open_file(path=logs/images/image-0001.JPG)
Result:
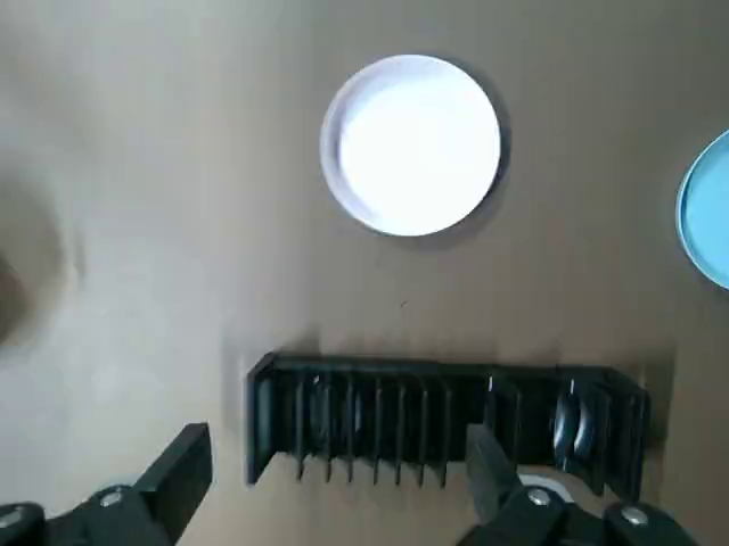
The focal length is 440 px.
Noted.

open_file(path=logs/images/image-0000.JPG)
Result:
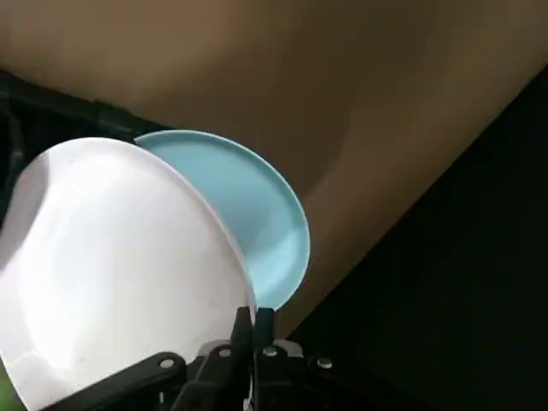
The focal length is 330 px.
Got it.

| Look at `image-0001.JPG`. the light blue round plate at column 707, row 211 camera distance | 18.7 inches. |
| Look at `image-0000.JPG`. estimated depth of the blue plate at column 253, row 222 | 11.0 inches. |
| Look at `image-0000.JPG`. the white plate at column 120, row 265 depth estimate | 7.1 inches. |
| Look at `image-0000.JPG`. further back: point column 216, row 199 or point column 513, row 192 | Point column 513, row 192. |
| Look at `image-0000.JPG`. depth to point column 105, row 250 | 7.2 inches. |
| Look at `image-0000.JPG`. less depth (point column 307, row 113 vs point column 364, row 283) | Point column 307, row 113. |
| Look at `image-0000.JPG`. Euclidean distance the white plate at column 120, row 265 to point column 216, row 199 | 4.1 inches. |
